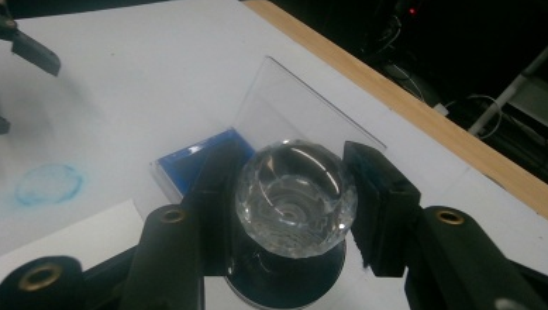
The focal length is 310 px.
depth of the point at (319, 307):
23 centimeters.
depth of the point at (324, 155):
9 centimeters.
depth of the point at (272, 26):
53 centimeters.
depth of the point at (395, 159):
36 centimeters.
depth of the point at (378, 59):
188 centimeters.
depth of the point at (175, 21):
48 centimeters.
the point at (272, 26) distance from the point at (175, 21):
16 centimeters.
depth at the point at (266, 48):
48 centimeters.
